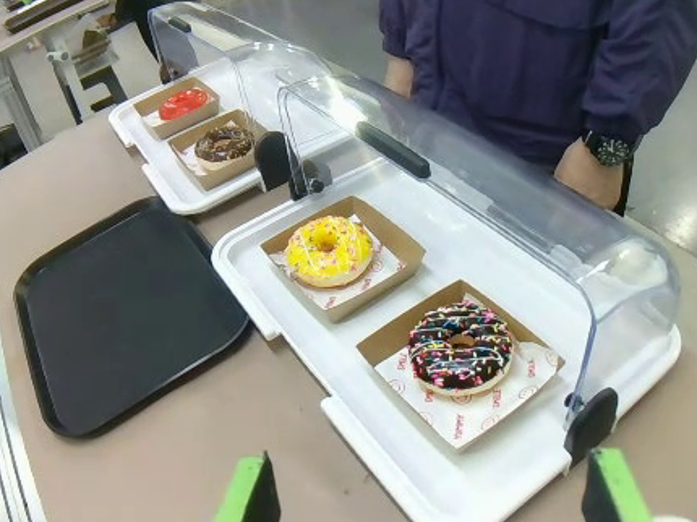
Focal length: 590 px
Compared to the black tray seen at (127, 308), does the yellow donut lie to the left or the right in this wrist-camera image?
right

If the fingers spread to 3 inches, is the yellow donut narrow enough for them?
No

